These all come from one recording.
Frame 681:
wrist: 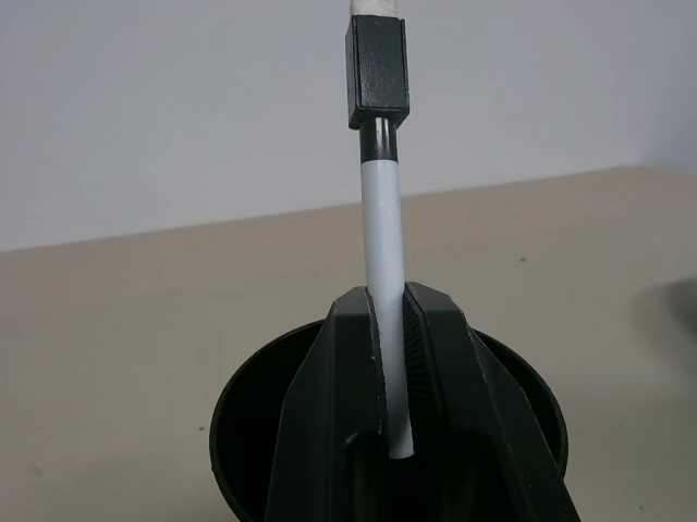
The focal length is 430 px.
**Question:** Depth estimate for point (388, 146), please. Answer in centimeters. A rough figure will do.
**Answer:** 10 cm

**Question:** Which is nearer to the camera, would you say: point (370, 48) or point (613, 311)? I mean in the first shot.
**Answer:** Point (370, 48)

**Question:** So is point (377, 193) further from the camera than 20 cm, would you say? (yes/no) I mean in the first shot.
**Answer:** No

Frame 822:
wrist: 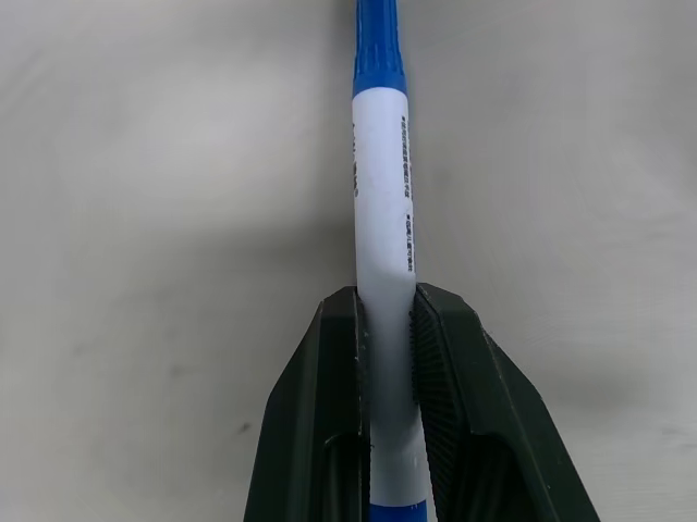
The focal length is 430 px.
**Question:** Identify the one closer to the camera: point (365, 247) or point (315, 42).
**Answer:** Point (365, 247)

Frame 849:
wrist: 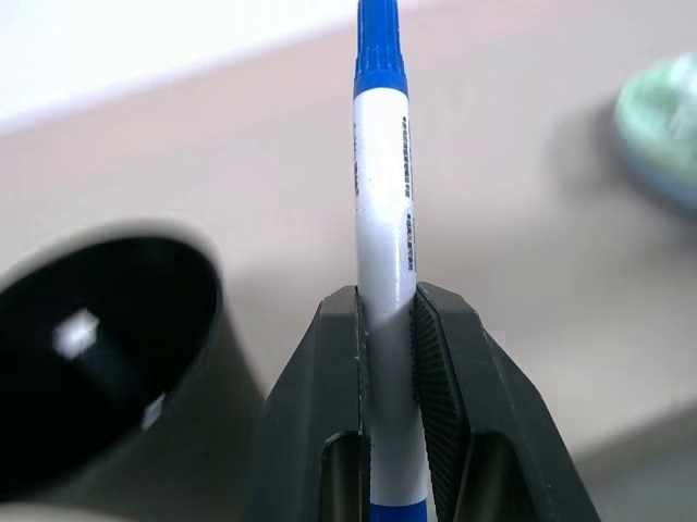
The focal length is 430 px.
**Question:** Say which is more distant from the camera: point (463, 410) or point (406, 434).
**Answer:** Point (406, 434)

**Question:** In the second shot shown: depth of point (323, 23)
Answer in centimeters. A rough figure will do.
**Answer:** 12 cm

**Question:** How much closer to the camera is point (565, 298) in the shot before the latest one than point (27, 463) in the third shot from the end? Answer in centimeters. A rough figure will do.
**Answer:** 14 cm

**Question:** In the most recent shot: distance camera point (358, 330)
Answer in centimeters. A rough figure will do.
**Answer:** 7 cm

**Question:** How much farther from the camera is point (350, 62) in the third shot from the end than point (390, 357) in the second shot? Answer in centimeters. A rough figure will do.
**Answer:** 2 cm

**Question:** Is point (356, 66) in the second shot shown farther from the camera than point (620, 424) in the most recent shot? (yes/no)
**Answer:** No

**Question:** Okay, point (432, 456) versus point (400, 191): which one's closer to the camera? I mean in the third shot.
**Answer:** Point (432, 456)

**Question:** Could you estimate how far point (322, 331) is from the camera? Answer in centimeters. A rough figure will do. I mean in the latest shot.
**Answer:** 7 cm

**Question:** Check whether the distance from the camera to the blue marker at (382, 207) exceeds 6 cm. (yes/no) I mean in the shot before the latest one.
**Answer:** Yes

